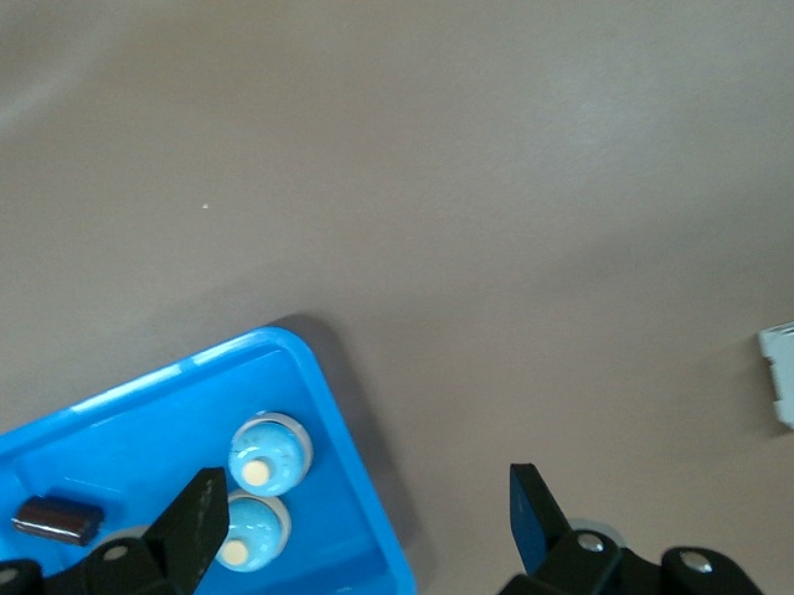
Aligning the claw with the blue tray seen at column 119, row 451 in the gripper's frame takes 9 in left and 4 in down.
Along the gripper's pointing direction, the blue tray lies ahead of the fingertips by 9 in.
